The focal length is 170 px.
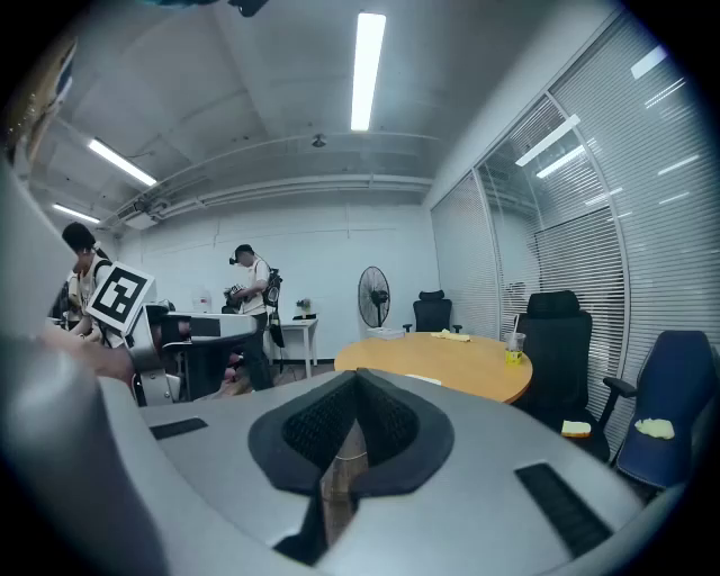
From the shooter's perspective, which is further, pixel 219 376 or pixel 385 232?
pixel 385 232

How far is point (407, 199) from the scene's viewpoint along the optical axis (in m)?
2.739

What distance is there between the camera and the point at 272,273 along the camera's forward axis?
172.2 centimetres

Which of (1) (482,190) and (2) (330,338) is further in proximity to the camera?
(2) (330,338)

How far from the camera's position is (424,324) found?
2.071 metres

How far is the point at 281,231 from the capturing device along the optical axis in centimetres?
256.2

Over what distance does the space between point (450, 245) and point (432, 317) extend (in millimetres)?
976

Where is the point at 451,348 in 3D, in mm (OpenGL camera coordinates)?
(525, -362, -859)

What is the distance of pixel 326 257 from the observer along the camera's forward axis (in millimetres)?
2570

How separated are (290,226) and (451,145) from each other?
2.610 metres

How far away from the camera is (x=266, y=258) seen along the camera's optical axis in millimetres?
2505

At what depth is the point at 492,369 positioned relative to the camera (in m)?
0.538

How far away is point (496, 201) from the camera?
49.06 inches

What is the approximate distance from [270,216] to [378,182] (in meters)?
1.851

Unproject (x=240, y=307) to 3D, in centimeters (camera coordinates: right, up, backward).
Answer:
(-126.5, -24.8, -157.9)

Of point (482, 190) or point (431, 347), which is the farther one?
point (482, 190)

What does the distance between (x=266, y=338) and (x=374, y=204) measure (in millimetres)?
2815
